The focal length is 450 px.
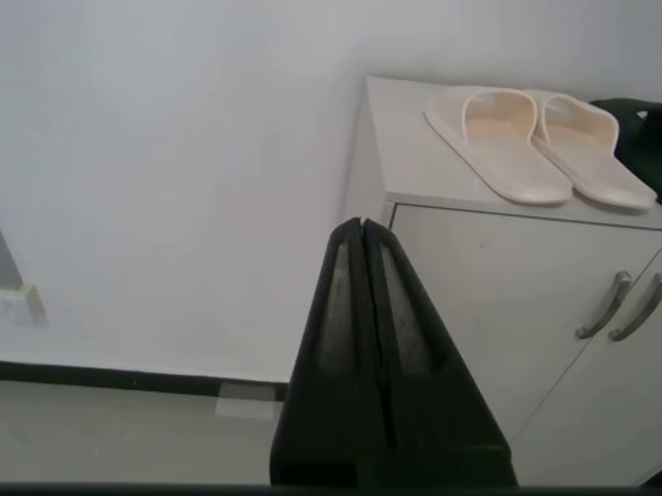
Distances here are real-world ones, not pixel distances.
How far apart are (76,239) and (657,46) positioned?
37.62 inches

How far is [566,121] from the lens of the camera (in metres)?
0.481

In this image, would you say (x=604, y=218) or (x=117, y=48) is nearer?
(x=604, y=218)

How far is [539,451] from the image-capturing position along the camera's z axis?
0.696 m

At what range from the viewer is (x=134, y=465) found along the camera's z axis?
948mm

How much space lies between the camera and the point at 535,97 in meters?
0.469

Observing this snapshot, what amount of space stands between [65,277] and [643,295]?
3.000 feet

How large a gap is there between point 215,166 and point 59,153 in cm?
23.9

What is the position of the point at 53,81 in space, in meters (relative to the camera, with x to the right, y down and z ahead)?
(-0.389, -0.232, 0.621)

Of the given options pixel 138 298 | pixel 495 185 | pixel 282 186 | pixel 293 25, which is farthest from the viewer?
pixel 138 298

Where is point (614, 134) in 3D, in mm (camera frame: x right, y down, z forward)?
(298, -119, 474)

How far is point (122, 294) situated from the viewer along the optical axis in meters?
0.874

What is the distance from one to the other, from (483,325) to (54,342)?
90.8 cm

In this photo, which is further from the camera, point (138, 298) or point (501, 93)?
point (138, 298)

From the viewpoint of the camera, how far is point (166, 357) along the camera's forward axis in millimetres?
1000

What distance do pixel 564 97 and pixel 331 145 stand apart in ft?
1.080

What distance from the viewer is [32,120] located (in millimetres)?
654

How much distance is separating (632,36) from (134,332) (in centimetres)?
100.8

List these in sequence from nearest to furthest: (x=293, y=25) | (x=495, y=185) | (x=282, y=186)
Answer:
(x=495, y=185) → (x=293, y=25) → (x=282, y=186)

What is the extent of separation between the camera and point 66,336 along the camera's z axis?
3.112 feet

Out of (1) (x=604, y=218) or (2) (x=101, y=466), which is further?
(2) (x=101, y=466)

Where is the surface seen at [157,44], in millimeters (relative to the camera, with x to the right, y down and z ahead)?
(-232, -272, 599)

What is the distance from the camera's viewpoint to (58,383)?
1.031 meters
